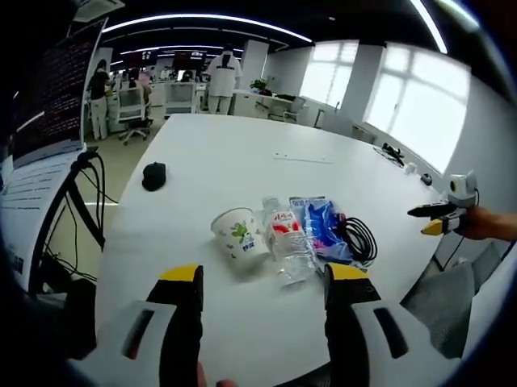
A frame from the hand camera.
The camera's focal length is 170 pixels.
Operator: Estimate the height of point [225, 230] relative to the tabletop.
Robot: approx. 2.0 in
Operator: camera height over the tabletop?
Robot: approx. 9.6 in
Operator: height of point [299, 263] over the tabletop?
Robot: approx. 0.6 in
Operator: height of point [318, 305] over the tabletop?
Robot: approx. 0.0 in
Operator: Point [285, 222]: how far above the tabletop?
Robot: approx. 2.1 in
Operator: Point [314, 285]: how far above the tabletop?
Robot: approx. 0.0 in
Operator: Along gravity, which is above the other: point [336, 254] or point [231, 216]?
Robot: point [231, 216]
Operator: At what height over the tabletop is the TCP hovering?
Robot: approx. 5.2 in
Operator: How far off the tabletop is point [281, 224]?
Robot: approx. 2.0 in
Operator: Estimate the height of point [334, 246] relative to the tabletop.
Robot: approx. 1.5 in
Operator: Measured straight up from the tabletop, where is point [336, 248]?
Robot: approx. 1.4 in
